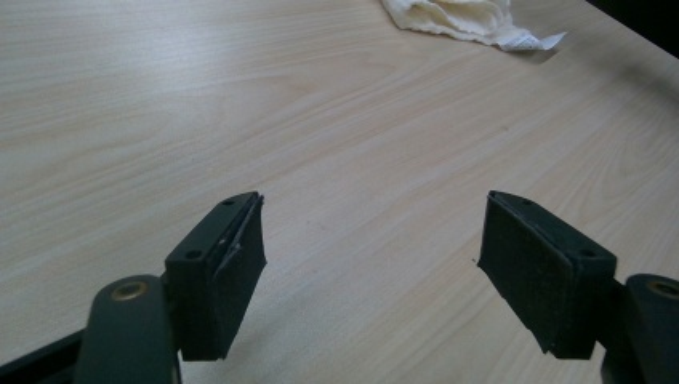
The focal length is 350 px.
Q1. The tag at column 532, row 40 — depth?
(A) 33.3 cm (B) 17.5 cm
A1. A

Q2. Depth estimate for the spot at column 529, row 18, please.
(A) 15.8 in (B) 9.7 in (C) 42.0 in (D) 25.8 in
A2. A

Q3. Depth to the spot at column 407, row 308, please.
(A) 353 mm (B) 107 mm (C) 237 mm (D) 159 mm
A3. D

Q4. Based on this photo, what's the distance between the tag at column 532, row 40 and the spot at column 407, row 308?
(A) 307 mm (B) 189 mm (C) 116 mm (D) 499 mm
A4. A

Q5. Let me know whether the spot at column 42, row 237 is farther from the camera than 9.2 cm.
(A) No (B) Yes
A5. B

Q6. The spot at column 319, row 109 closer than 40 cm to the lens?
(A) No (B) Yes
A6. B

